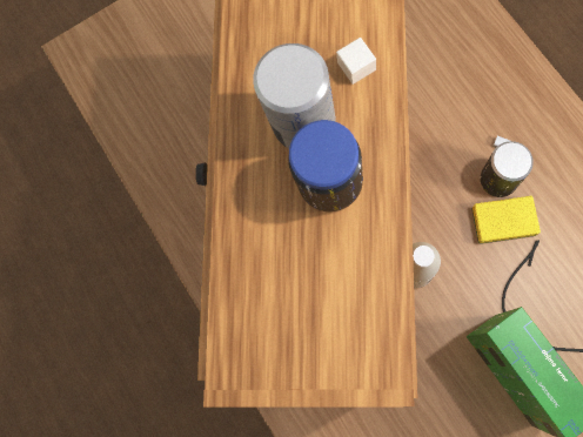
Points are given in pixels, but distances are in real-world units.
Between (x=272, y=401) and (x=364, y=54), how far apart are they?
349mm

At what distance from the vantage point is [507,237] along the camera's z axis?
1110 millimetres

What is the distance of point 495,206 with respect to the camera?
3.676 ft

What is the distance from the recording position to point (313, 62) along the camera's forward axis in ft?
1.899

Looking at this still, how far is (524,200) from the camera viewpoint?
1116 mm

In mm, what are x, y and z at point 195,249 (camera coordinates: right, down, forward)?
(-165, 53, 1200)

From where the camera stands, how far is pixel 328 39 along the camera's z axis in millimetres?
713

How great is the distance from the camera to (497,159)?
1044 mm

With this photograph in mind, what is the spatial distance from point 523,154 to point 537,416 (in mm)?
391

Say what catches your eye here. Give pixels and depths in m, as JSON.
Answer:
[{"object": "can", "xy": [293, 89], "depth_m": 0.576}, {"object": "bottle", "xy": [424, 263], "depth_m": 0.971}]

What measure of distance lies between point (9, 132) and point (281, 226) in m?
1.514

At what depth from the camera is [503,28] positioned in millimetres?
1212

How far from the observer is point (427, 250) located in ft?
3.194

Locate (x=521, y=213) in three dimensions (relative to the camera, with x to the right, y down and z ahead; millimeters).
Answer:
(386, -8, 1113)

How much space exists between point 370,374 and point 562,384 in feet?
1.246
